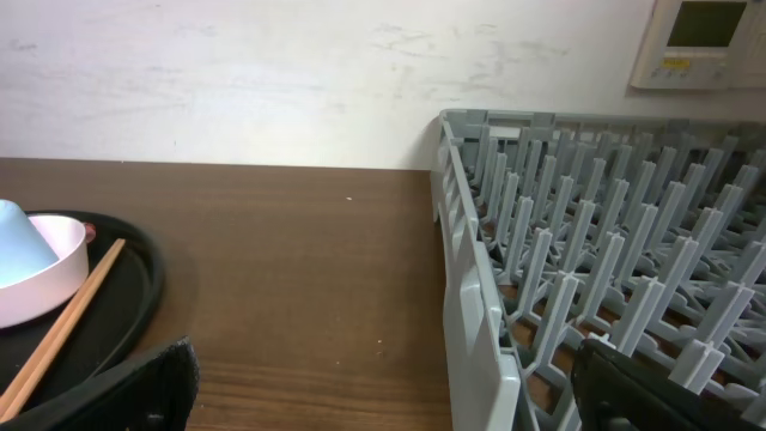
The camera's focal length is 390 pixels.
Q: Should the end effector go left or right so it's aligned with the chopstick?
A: left
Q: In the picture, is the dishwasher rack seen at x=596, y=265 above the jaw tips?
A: yes
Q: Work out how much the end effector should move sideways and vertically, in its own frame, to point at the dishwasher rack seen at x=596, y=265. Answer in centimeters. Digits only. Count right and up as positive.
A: (+16.9, -9.1)
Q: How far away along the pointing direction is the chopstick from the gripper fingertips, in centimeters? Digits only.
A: 11.5
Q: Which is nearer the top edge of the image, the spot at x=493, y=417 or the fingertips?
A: the fingertips
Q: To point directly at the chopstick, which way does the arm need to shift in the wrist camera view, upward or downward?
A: down
